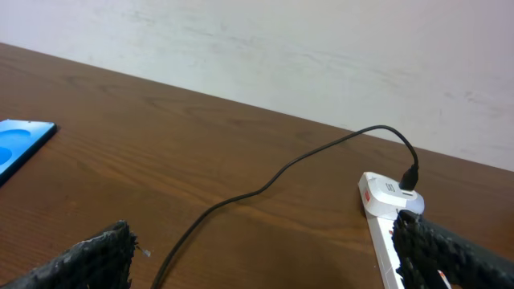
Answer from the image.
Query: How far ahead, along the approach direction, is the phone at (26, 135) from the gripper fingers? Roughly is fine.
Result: 27 cm
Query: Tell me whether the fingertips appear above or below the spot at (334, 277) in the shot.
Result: above
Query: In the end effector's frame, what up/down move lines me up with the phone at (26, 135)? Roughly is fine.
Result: 7 cm down
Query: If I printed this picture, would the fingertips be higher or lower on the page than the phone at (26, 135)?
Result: lower
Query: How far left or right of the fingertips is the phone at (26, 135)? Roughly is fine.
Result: 33 cm to the left
